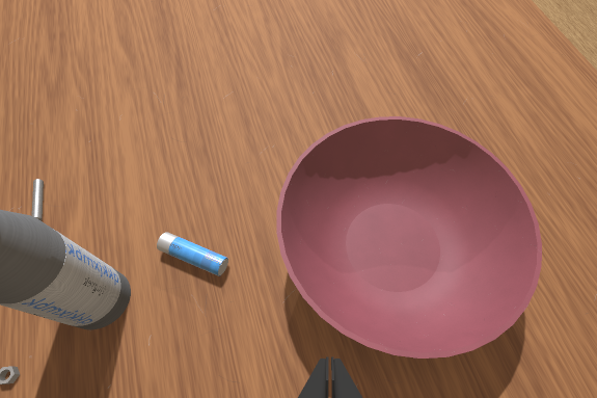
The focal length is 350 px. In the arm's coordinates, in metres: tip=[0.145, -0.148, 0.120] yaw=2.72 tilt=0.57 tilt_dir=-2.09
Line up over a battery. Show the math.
Battery: pixel (192, 254)
Spot straight below the gripper: (321, 377)
Error right in the image ≈ -0.091 m
Error up in the image ≈ 0.079 m
Image right, in the arm's axes = (cos(yaw), sin(yaw)) = (cos(2.72), sin(2.72)) = (-0.912, 0.409)
Image up, in the arm's axes = (-sin(yaw), cos(yaw)) = (-0.409, -0.912)
Move = error right · image right + error up · image up = -0.091 · (-0.912, 0.409) + 0.079 · (-0.409, -0.912) = (0.051, -0.109) m
Target = tip + move = (0.145, -0.148) + (0.051, -0.109) = (0.196, -0.257) m
Length of the move = √(0.051² + (-0.109)²) = 0.120 m
Lined up already (within 0.02 m)? 0.120 ≥ 0.02, so no
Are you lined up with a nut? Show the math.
Nut: pixel (3, 372)
Spot straight below the gripper: (321, 377)
Error right in the image ≈ -0.198 m
Error up in the image ≈ 0.002 m
Image right, in the arm's axes = (cos(yaw), sin(yaw)) = (cos(2.72), sin(2.72)) = (-0.912, 0.409)
Image up, in the arm's axes = (-sin(yaw), cos(yaw)) = (-0.409, -0.912)
Move = error right · image right + error up · image up = -0.198 · (-0.912, 0.409) + 0.002 · (-0.409, -0.912) = (0.180, -0.083) m
Target = tip + move = (0.145, -0.148) + (0.180, -0.083) = (0.325, -0.231) m
Length of the move = √(0.180² + (-0.083)²) = 0.198 m
Lined up (within 0.02 m)? 0.198 ≥ 0.02, so no
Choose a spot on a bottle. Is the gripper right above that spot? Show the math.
Bottle: pixel (53, 274)
Spot straight below the gripper: (321, 377)
Error right in the image ≈ -0.135 m
Error up in the image ≈ 0.042 m
Image right, in the arm's axes = (cos(yaw), sin(yaw)) = (cos(2.72), sin(2.72)) = (-0.912, 0.409)
Image up, in the arm's axes = (-sin(yaw), cos(yaw)) = (-0.409, -0.912)
Move = error right · image right + error up · image up = -0.135 · (-0.912, 0.409) + 0.042 · (-0.409, -0.912) = (0.106, -0.094) m
Target = tip + move = (0.145, -0.148) + (0.106, -0.094) = (0.251, -0.242) m
Length of the move = √(0.106² + (-0.094)²) = 0.142 m
Lined up (within 0.02 m)? 0.142 ≥ 0.02, so no
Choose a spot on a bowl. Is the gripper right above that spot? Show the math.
Bowl: pixel (409, 237)
Spot straight below the gripper: (321, 377)
Error right in the image ≈ 0.067 m
Error up in the image ≈ 0.099 m
Image right, in the arm's axes = (cos(yaw), sin(yaw)) = (cos(2.72), sin(2.72)) = (-0.912, 0.409)
Image up, in the arm's axes = (-sin(yaw), cos(yaw)) = (-0.409, -0.912)
Move = error right · image right + error up · image up = 0.067 · (-0.912, 0.409) + 0.099 · (-0.409, -0.912) = (-0.102, -0.063) m
Target = tip + move = (0.145, -0.148) + (-0.102, -0.063) = (0.043, -0.211) m
Length of the move = √((-0.102)² + (-0.063)²) = 0.120 m
Lined up (within 0.02 m)? 0.120 ≥ 0.02, so no
